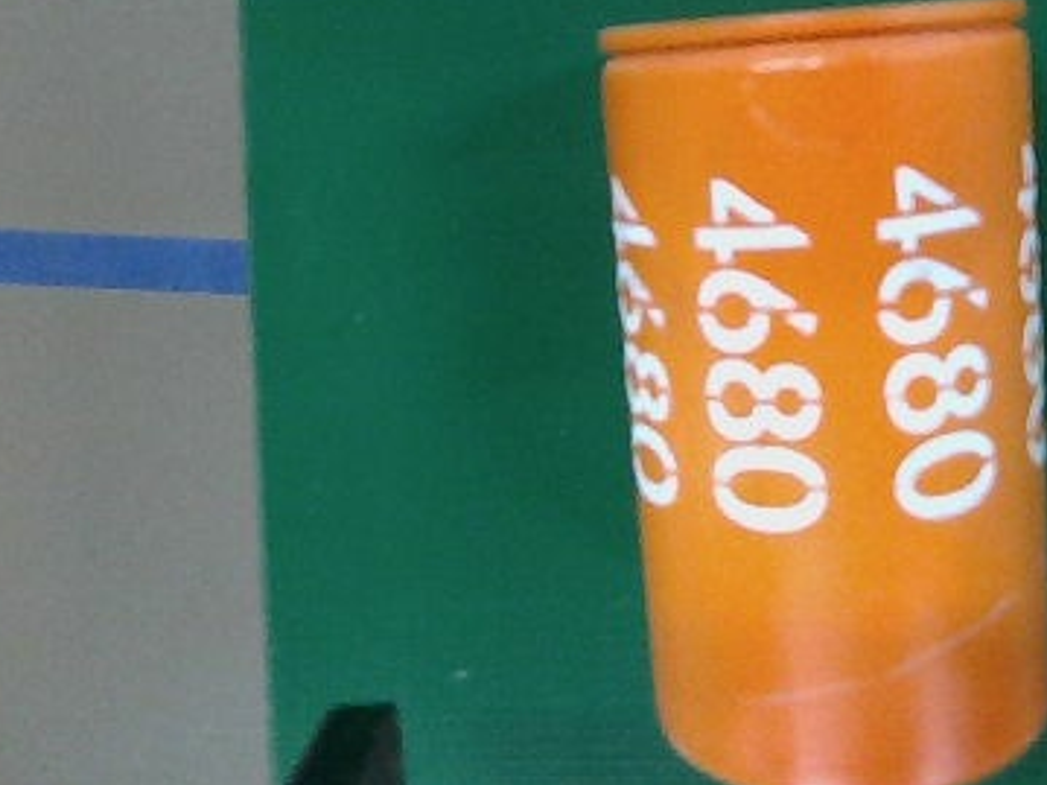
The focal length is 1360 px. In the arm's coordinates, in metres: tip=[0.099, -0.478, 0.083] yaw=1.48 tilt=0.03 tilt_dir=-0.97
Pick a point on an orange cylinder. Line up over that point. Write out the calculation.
Orange cylinder: at (820, 167)
Spot straight below the gripper: (805, 728)
Error right in the picture ≈ 0.002 m
Error up in the picture ≈ 0.067 m
Picture right, in the arm's axes = (cos(yaw), sin(yaw)) = (cos(1.48), sin(1.48)) = (0.091, 0.996)
Picture up, in the arm's axes = (-sin(yaw), cos(yaw)) = (-0.996, 0.091)
Move = error right × picture right + error up × picture up = 0.002 × (0.091, 0.996) + 0.067 × (-0.996, 0.091) = (-0.067, 0.008) m
Target = tip + move = (0.099, -0.478) + (-0.067, 0.008) = (0.032, -0.470) m
Length of the move = √((-0.067)² + 0.008²) = 0.067 m
Lined up before moving (within 0.02 m)? 0.067 ≥ 0.02, so no
